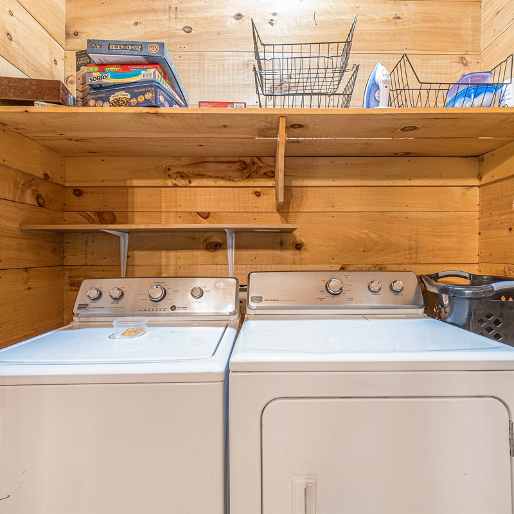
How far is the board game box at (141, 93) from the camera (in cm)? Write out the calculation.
Edge pixels: (88, 103), (184, 105)
Real size ≈ 33.7 cm
Apparent size = √((184 − 88)² + (105 − 103)²) = 96 px
Focal length ≈ 350 px
Distance from the camera = focal length × real size / apparent size = 350 × 33.7 / 96 = 122.9 cm
